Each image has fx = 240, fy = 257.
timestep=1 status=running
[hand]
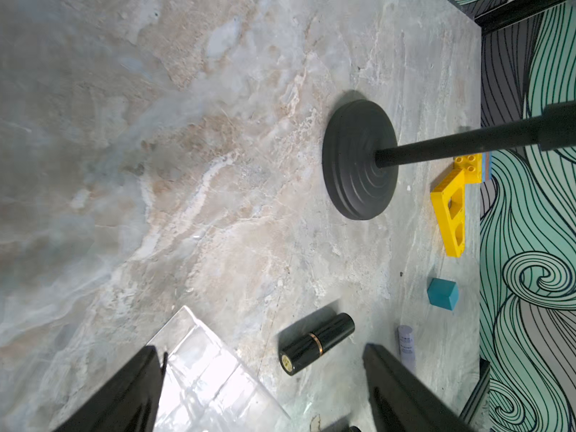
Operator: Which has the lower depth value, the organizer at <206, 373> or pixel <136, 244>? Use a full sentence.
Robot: Of the organizer at <206, 373> and pixel <136, 244>, the camera is closer to pixel <136, 244>.
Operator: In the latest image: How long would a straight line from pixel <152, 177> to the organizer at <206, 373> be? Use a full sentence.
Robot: The direct distance between pixel <152, 177> and the organizer at <206, 373> works out to 12.6 centimeters.
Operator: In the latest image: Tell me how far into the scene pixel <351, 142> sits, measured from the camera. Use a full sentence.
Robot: The camera sees pixel <351, 142> at a depth of 22.8 centimeters.
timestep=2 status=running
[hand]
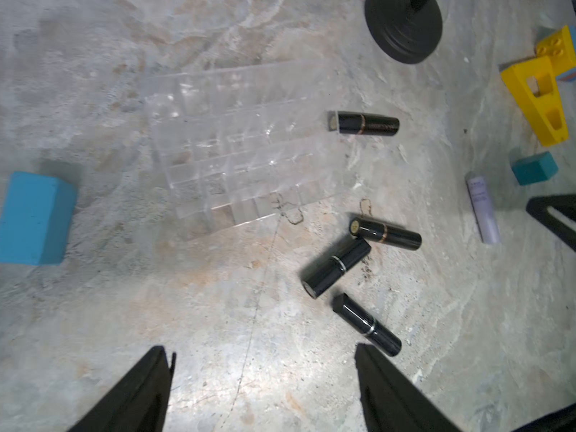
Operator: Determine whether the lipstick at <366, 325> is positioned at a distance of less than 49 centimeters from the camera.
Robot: yes
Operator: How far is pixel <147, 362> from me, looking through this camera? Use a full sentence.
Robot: Along the camera's viewing axis, pixel <147, 362> is 7.6 centimeters out.
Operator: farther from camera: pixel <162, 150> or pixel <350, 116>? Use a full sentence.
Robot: Given pixel <162, 150> and pixel <350, 116>, the farther one from the lens is pixel <350, 116>.
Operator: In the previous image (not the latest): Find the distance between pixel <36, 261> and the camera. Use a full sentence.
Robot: Pixel <36, 261> appears at a camera distance of 10.0 centimeters.
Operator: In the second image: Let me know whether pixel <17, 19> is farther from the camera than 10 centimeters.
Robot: yes
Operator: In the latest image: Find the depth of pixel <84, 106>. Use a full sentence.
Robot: The camera is separated from pixel <84, 106> by 18.9 centimeters.
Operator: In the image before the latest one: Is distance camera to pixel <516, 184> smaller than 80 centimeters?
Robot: yes
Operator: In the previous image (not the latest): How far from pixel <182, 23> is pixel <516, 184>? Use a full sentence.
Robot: Measured point to point, pixel <516, 184> and pixel <182, 23> are 68.6 centimeters apart.
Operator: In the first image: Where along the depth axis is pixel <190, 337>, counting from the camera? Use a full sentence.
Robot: Pixel <190, 337> has a depth from the camera of 15.0 centimeters.
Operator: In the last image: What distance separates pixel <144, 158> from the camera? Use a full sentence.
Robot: The photo places pixel <144, 158> at a depth of 20.1 centimeters.
